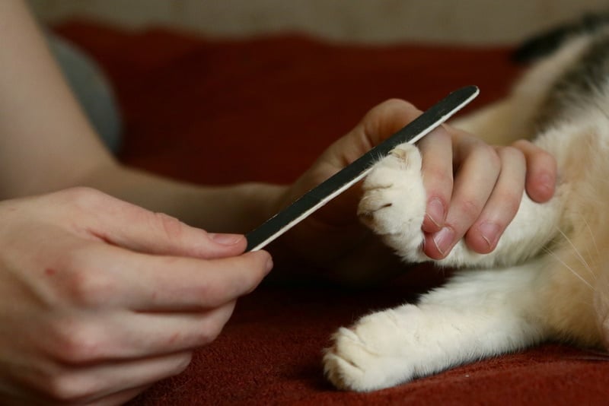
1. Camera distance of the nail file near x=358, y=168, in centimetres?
~50.1cm.
